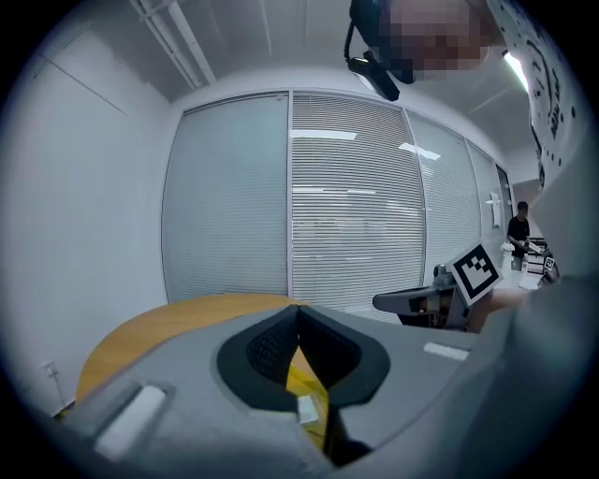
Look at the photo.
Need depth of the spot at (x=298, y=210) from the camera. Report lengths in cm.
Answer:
Around 93 cm.
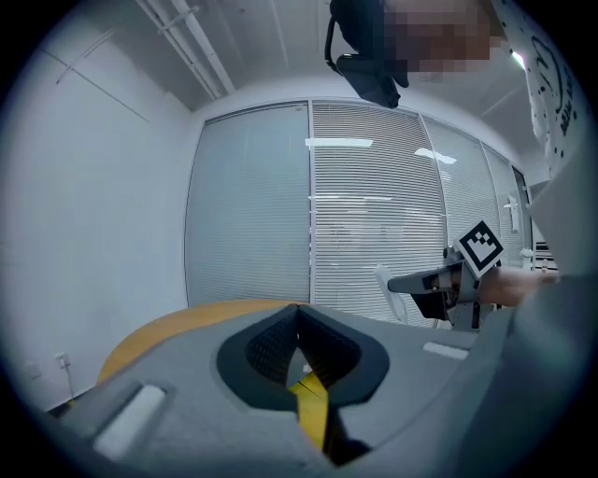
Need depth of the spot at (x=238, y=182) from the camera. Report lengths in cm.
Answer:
Around 102 cm.
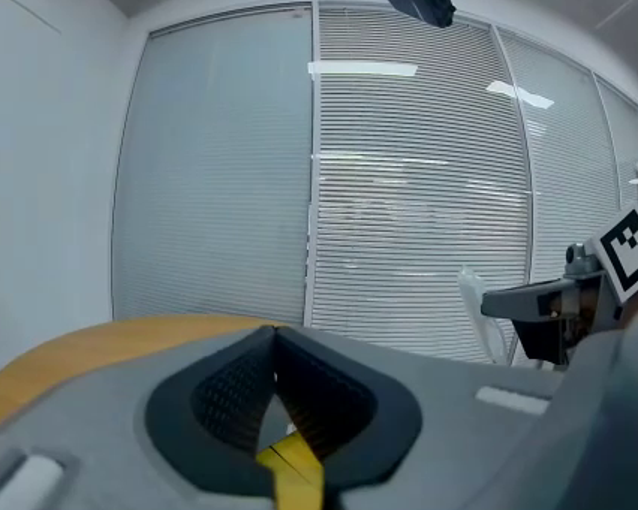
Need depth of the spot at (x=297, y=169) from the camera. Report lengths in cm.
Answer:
Around 94 cm.
